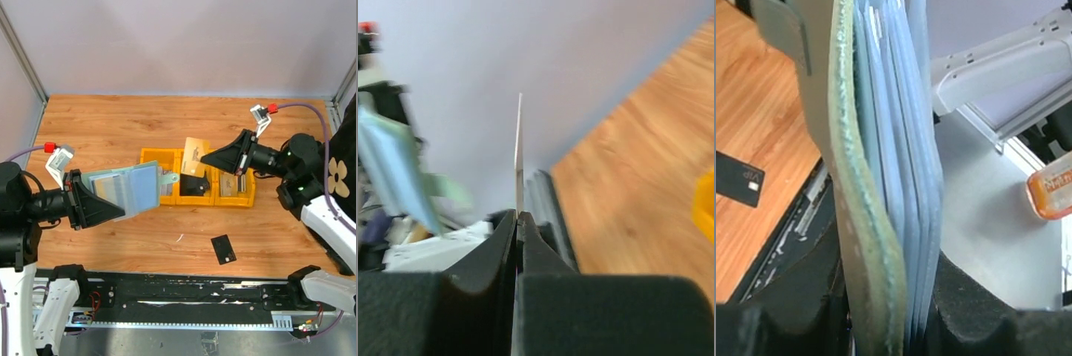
I'd like to know the distance between the surface at (817, 294) and the surface at (899, 60). Use a full sentence. -> The segment joining the surface at (817, 294) and the surface at (899, 60) has a length of 5 cm.
I'd like to know the distance between the card holder located at (875, 117) and the surface at (1033, 286). Use a full sentence. -> The segment joining the card holder located at (875, 117) and the surface at (1033, 286) has a length of 80 cm.
I'd like to know the distance between the surface at (1016, 290) and the surface at (940, 292). Use a full sentence. -> The segment joining the surface at (1016, 290) and the surface at (940, 292) has a length of 75 cm.
